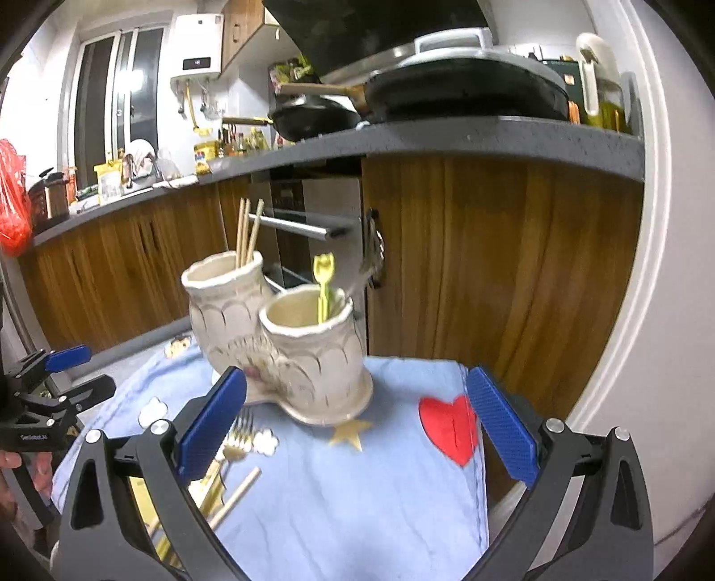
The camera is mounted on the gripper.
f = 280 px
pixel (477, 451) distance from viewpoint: 21.2 centimeters.
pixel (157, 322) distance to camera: 116.8 centimeters.
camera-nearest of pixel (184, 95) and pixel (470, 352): Pixel (470, 352).
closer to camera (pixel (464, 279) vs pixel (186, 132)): Pixel (464, 279).
